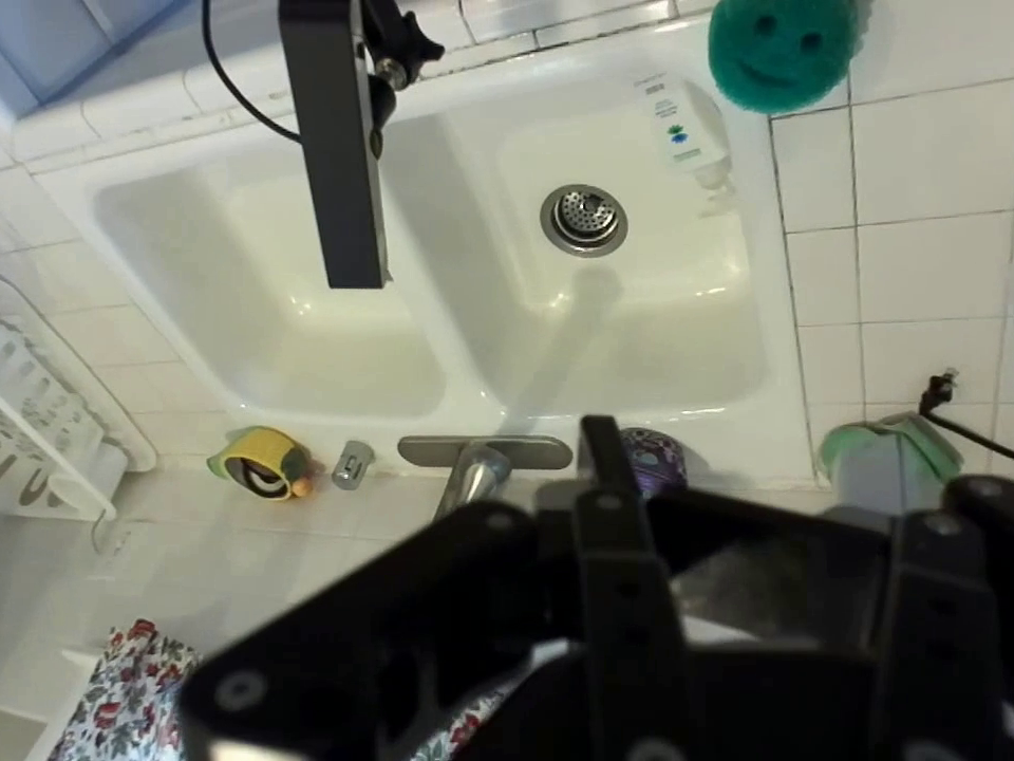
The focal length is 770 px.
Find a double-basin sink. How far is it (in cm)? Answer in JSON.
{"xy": [690, 350], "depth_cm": 96.1}
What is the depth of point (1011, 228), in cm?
61.7
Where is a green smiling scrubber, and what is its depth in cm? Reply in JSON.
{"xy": [780, 47], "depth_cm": 53.3}
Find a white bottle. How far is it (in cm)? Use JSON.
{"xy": [686, 127], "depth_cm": 79.8}
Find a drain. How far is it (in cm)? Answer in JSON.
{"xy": [586, 220], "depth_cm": 100.4}
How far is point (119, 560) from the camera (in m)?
1.301
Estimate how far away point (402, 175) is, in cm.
86.3
